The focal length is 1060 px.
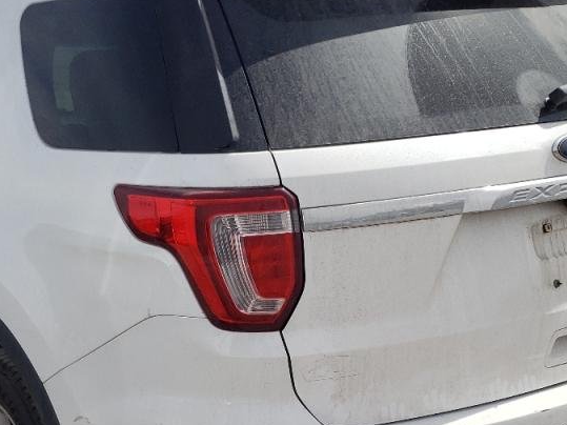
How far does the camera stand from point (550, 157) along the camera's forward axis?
2563mm

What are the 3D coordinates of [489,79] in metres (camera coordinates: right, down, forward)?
(0.50, -0.32, 2.64)

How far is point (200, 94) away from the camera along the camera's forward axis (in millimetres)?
2417

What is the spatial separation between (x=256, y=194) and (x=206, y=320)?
0.30 m

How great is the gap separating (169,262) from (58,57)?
0.83m

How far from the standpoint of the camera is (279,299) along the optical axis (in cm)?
229

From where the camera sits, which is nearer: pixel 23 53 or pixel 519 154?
pixel 519 154

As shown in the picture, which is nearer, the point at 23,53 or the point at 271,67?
the point at 271,67

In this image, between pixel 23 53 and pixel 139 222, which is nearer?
pixel 139 222

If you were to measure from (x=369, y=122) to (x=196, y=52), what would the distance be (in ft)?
1.41

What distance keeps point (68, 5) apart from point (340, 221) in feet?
3.54

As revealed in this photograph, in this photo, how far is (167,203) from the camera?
2367 mm

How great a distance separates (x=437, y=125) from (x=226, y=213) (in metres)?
0.55

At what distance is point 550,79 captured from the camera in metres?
2.75

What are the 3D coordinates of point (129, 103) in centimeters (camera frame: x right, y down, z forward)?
(-37, -26, 258)

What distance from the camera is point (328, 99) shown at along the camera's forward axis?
2.43 m

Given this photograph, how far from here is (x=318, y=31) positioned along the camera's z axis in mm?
2513

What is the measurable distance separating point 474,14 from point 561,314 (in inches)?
31.1

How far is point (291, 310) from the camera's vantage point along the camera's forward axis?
7.53ft

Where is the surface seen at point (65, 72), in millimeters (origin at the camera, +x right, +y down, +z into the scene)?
(-585, -376, 2842)

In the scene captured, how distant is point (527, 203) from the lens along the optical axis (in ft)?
8.23
